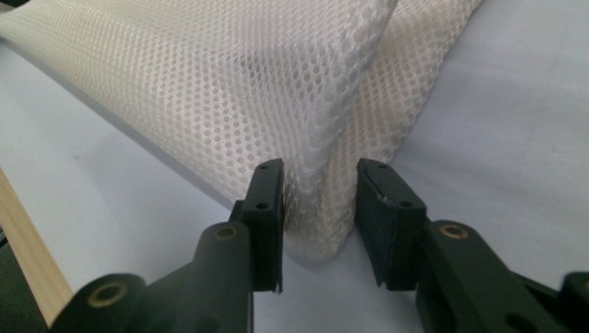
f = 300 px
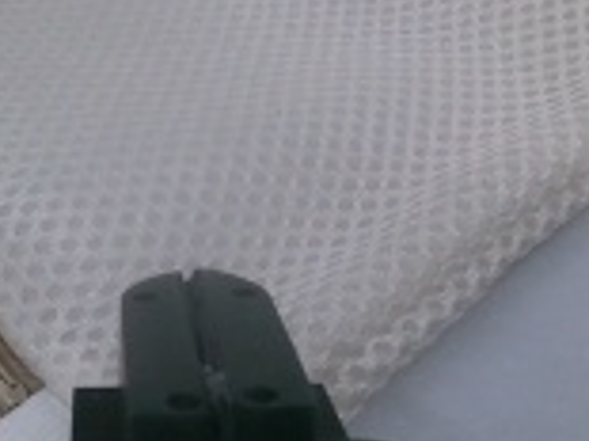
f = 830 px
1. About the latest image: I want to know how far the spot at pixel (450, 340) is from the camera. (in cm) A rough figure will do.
15
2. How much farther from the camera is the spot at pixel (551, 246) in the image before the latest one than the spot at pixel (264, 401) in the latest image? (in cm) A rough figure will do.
2
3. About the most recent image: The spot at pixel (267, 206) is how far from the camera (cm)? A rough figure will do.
15
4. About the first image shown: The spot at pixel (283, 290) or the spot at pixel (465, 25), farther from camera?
spot at pixel (465, 25)
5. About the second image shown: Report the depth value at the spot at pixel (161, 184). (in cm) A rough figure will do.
15
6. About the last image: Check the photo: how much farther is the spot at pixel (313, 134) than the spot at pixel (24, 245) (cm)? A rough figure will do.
3
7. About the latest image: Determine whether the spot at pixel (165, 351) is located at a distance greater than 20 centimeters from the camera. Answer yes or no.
no
